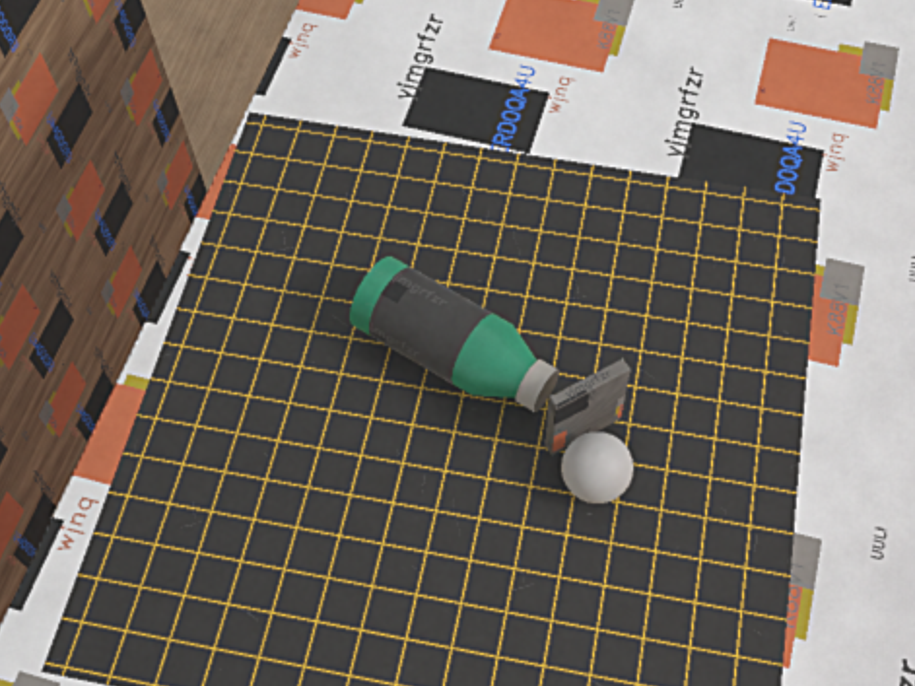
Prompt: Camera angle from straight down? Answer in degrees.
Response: 29

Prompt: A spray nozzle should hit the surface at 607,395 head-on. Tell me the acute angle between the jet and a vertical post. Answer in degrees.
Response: 90

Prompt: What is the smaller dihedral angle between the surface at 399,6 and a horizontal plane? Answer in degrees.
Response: 0

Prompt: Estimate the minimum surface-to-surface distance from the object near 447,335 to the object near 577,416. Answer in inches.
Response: 0.6

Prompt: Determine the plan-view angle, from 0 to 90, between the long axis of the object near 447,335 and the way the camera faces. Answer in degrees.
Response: 53

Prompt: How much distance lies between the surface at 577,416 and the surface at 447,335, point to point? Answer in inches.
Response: 3.7

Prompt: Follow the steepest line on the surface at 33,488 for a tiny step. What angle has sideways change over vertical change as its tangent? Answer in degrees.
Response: 0

